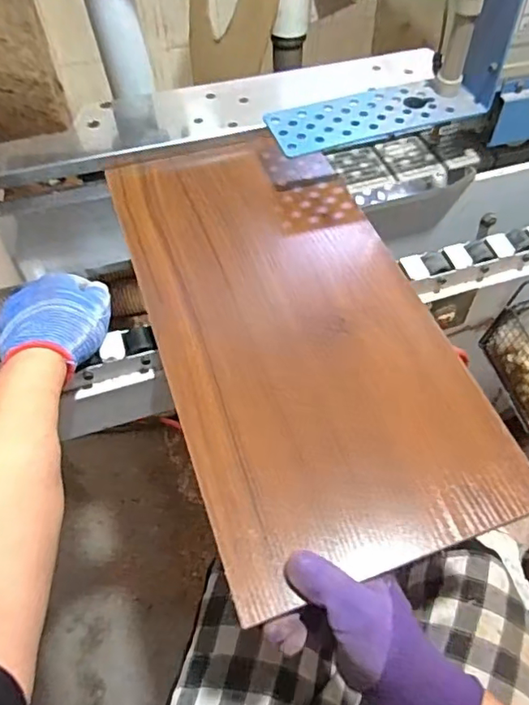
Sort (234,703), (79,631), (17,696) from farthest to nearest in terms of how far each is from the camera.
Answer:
(79,631), (234,703), (17,696)

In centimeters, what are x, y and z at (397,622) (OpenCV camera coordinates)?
(8.4, 17.0, 32.4)

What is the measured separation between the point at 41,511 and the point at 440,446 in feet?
0.93

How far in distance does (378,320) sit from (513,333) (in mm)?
227

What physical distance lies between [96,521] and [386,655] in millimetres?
1150

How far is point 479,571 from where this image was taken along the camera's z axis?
0.54 metres

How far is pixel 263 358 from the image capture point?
46.2cm

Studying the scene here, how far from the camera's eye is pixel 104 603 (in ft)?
4.04

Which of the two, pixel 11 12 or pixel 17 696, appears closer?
pixel 17 696

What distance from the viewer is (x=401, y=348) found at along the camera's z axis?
1.508 ft

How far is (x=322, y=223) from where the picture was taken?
0.59 metres

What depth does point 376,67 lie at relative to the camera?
0.72 metres

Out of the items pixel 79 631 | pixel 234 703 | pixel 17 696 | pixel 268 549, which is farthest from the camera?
pixel 79 631

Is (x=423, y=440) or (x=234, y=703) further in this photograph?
(x=234, y=703)

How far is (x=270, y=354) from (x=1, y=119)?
73.66 inches

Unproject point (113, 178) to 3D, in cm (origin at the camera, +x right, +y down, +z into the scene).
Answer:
(-15.8, -18.4, 61.1)

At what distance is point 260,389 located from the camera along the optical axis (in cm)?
44.2

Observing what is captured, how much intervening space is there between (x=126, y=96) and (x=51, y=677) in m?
1.12

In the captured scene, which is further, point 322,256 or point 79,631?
point 79,631

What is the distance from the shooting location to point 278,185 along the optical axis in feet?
1.97

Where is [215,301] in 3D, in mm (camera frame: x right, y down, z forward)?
(-42, -45, 504)

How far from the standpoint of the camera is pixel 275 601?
0.34 m

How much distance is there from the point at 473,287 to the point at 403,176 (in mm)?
159
